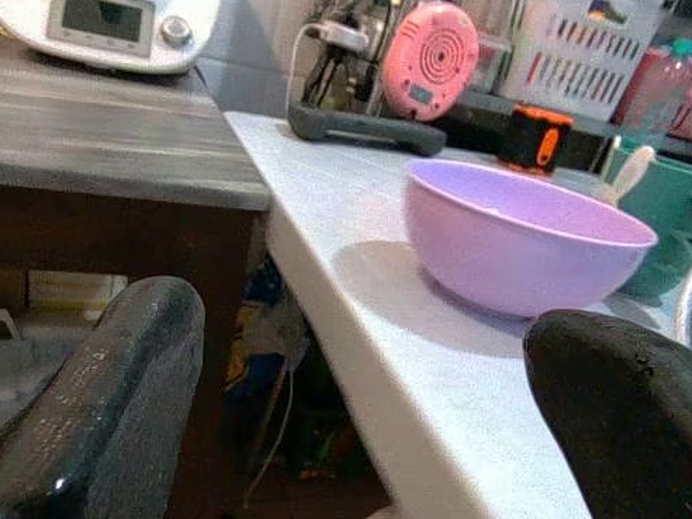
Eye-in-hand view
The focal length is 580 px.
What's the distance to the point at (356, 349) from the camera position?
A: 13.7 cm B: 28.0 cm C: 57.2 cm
B: 28.0 cm
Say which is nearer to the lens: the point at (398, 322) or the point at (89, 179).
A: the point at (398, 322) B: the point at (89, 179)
A: the point at (398, 322)
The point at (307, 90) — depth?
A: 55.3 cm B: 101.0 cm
B: 101.0 cm
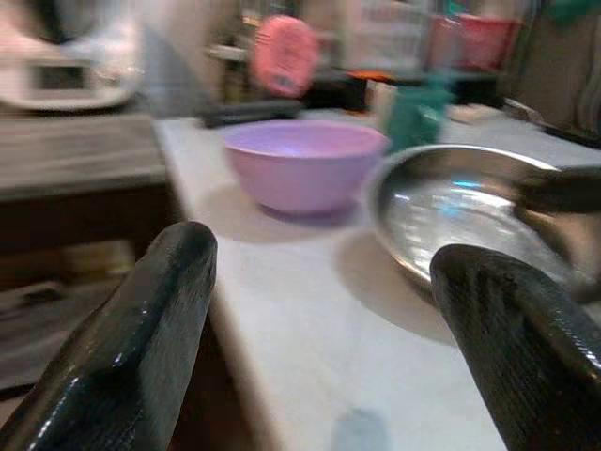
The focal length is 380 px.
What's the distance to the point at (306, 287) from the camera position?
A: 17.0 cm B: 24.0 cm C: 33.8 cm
B: 24.0 cm
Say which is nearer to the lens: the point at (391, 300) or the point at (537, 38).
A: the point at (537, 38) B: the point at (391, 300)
B: the point at (391, 300)
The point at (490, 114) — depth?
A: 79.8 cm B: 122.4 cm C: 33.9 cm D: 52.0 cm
A: 79.8 cm
